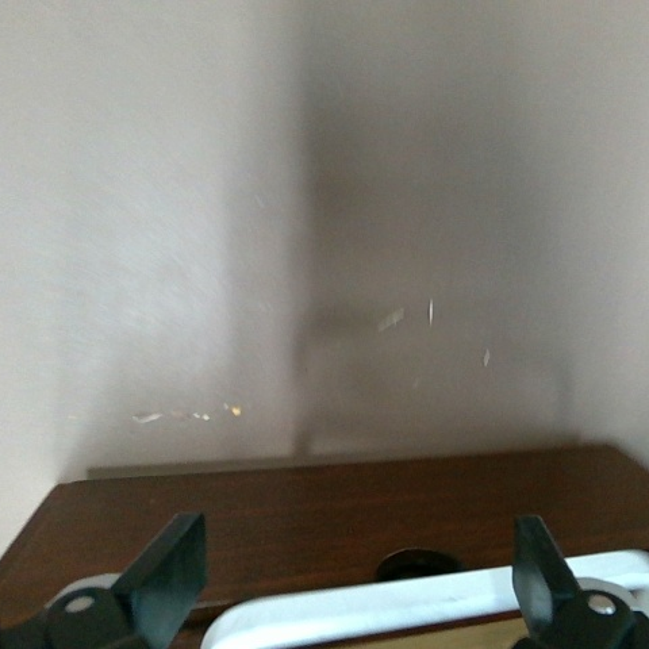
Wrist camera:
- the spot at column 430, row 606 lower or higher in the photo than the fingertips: lower
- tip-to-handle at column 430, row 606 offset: right by 2.3 cm, down by 3.2 cm, forward by 0.9 cm
